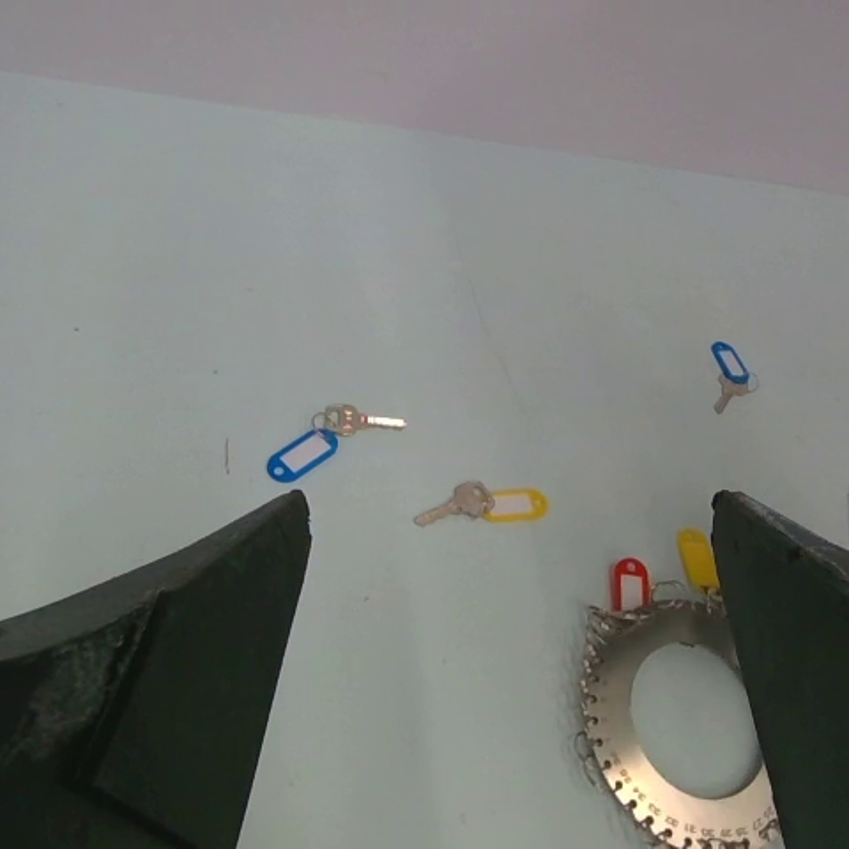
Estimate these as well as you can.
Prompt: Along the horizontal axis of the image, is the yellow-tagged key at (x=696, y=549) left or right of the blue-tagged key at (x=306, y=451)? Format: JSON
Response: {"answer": "right"}

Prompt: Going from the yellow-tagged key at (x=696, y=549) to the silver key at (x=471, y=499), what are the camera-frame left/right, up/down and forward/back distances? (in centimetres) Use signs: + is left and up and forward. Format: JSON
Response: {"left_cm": 15.3, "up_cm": 3.7, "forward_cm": -2.7}

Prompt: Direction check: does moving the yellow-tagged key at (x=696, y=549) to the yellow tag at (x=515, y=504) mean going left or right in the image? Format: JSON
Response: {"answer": "left"}

